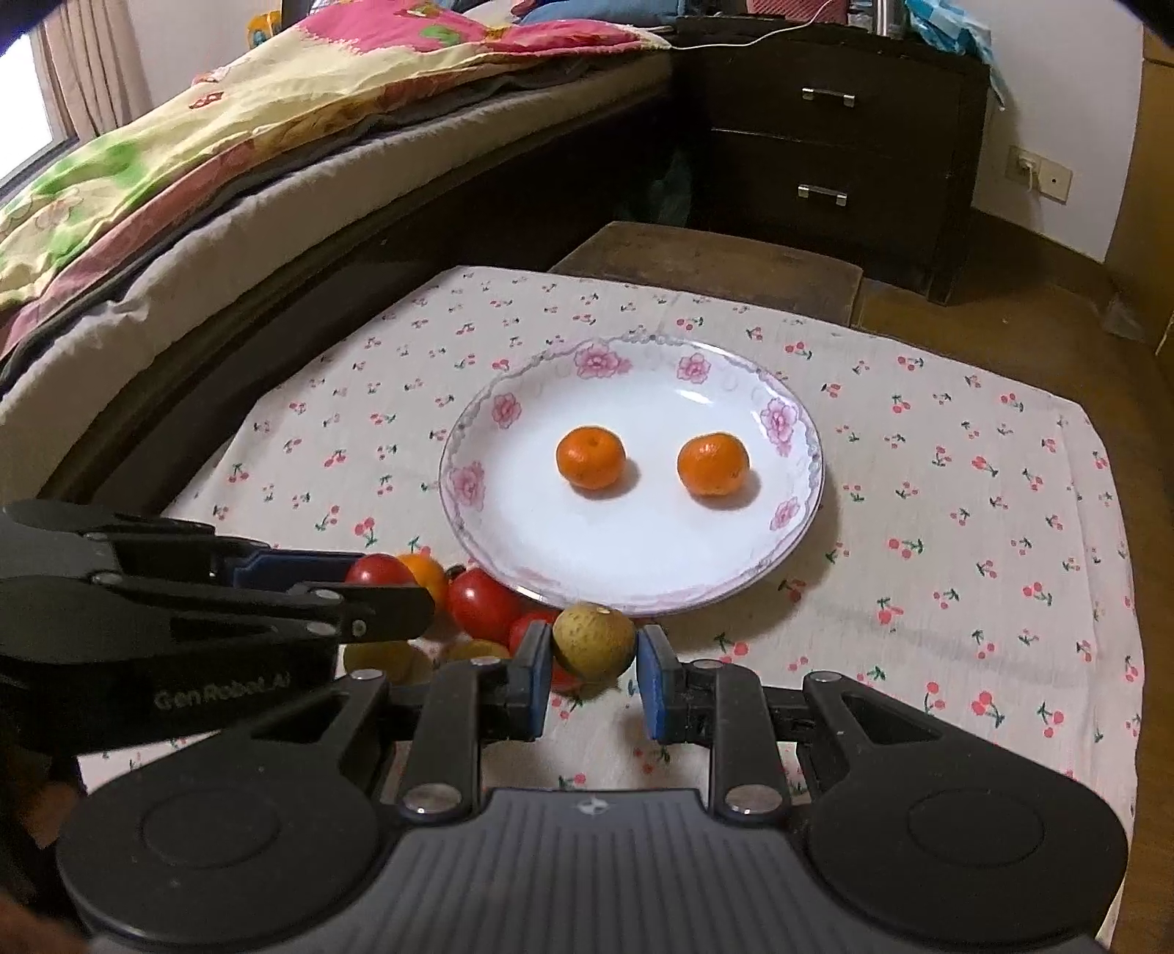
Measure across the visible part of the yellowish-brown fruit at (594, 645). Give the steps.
Real size ≈ 2.1 cm
Edge pixels: (594, 604), (594, 684)
Apparent size = 684 - 604 = 80 px
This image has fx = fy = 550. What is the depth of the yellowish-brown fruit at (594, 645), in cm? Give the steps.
Depth = focal length × real size / apparent size = 550 × 2.1 / 80 = 14.4 cm
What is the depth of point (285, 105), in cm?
32.6
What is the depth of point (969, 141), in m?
0.590
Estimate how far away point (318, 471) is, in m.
0.315
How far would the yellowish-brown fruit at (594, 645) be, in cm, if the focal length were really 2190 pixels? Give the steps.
Depth = focal length × real size / apparent size = 2190 × 2.1 / 80 = 57.5 cm
